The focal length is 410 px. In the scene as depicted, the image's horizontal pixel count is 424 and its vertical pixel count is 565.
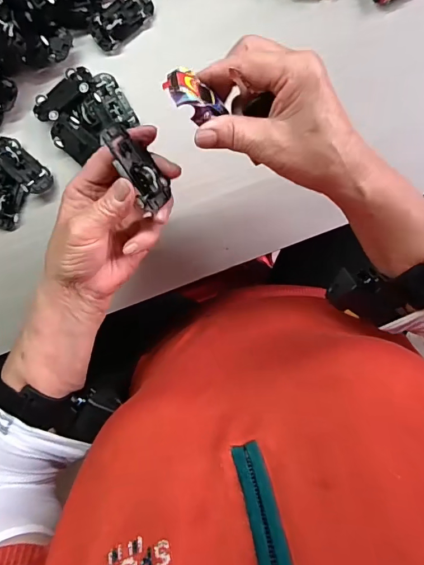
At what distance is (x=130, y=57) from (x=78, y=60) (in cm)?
5.0

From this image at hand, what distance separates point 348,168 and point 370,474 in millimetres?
176

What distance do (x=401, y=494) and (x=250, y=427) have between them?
8.4cm

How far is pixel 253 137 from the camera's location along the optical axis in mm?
260

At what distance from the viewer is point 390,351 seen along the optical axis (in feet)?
0.888

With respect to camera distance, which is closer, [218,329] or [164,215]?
[164,215]

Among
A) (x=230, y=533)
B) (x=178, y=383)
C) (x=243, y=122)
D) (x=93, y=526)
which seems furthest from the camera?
(x=178, y=383)

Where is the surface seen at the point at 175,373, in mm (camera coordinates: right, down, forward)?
(-27, 68, 304)

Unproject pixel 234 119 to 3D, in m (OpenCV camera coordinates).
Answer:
(0.014, -0.106, 0.263)

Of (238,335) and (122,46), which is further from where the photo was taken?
(122,46)

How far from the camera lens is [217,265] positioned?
0.419m

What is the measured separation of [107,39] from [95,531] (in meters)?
0.406

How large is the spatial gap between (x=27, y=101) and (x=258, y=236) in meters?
0.259

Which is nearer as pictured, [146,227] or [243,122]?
[243,122]

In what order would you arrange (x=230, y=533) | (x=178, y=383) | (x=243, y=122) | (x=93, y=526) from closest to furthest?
(x=230, y=533)
(x=93, y=526)
(x=243, y=122)
(x=178, y=383)

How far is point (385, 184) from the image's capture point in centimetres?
27.0

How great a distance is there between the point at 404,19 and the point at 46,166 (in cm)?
38.5

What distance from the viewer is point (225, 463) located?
23.0 cm

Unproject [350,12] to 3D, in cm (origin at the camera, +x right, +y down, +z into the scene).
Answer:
(13.6, -26.7, 40.0)

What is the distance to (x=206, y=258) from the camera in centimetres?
41.6

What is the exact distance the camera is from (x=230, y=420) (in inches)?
9.84

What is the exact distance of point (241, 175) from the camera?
38.9cm

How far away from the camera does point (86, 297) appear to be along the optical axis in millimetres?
324
